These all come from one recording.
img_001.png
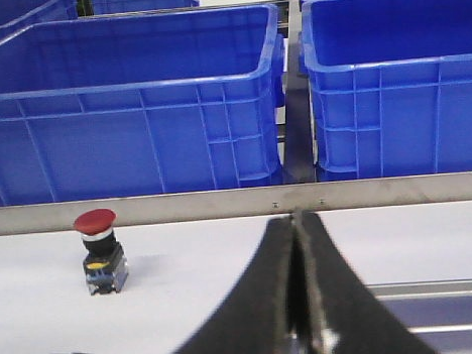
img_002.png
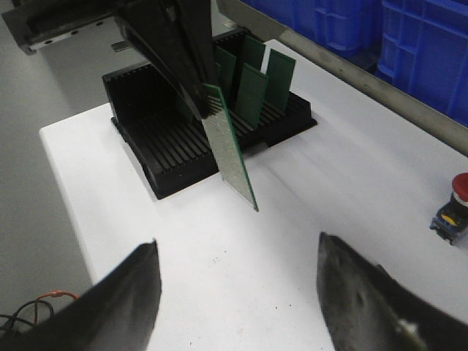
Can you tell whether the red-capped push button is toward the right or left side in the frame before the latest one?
left
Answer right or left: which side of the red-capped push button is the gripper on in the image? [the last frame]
left
